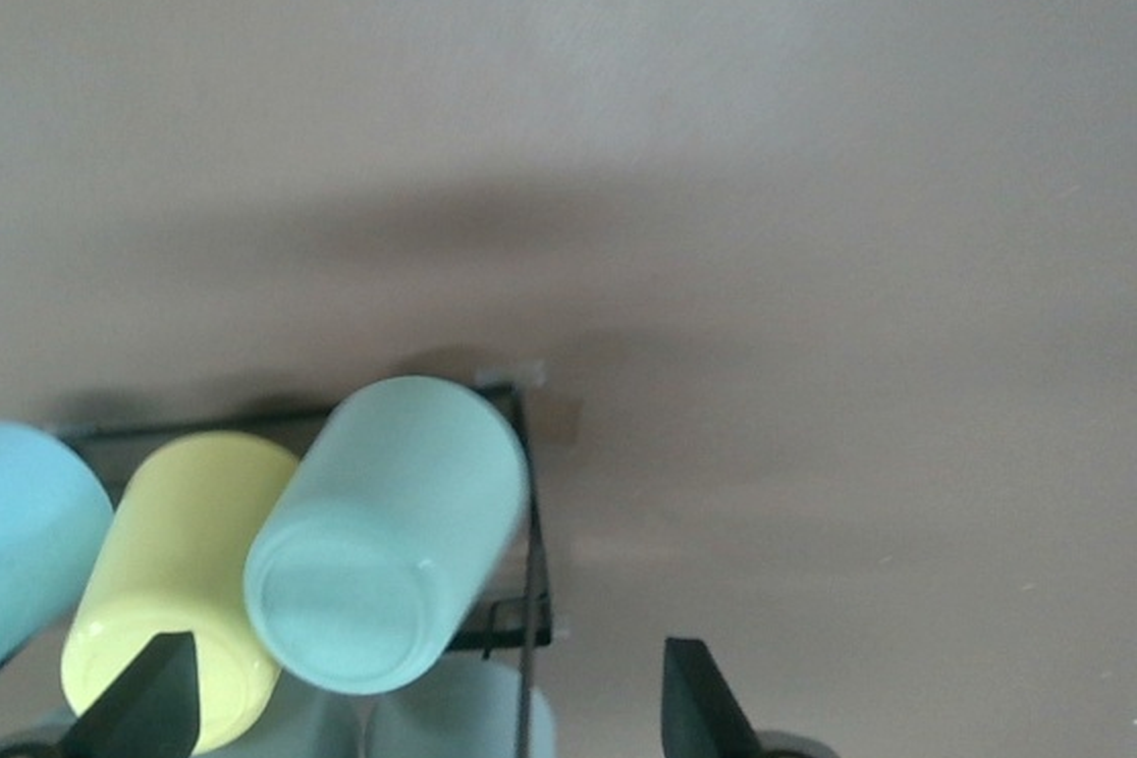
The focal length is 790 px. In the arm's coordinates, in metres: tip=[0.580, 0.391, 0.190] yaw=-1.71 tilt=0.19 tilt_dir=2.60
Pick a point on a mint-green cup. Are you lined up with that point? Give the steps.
Mint-green cup: at (384, 532)
Going straight down, the gripper lands at: (465, 522)
Offset right in the picture ≈ -0.018 m
Offset up in the picture ≈ 0.007 m
Picture right, in the arm's axes = (cos(yaw), sin(yaw)) = (cos(-1.71), sin(-1.71)) = (-0.139, -0.990)
Picture up, in the arm's axes = (-sin(yaw), cos(yaw)) = (0.990, -0.139)
Move = offset right × picture right + offset up × picture up = -0.018 × (-0.139, -0.990) + 0.007 × (0.990, -0.139) = (0.009, 0.017) m
New position = tip + move = (0.580, 0.391) + (0.009, 0.017) = (0.589, 0.408) m
Distance to move = √(0.009² + 0.017²) = 0.019 m
Lined up (within 0.02 m)? 0.019 < 0.02, so yes
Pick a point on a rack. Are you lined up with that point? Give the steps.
Rack: at (536, 569)
Going straight down, the gripper lands at: (465, 522)
Offset right in the picture ≈ 0.020 m
Offset up in the picture ≈ -0.087 m
Picture right, in the arm's axes = (cos(yaw), sin(yaw)) = (cos(-1.71), sin(-1.71)) = (-0.139, -0.990)
Picture up, in the arm's axes = (-sin(yaw), cos(yaw)) = (0.990, -0.139)
Move = offset right × picture right + offset up × picture up = 0.020 × (-0.139, -0.990) + (-0.087) × (0.990, -0.139) = (-0.089, -0.008) m
New position = tip + move = (0.580, 0.391) + (-0.089, -0.008) = (0.491, 0.383) m
Distance to move = √((-0.089)² + (-0.008)²) = 0.089 m
Lined up (within 0.02 m)? 0.089 ≥ 0.02, so no
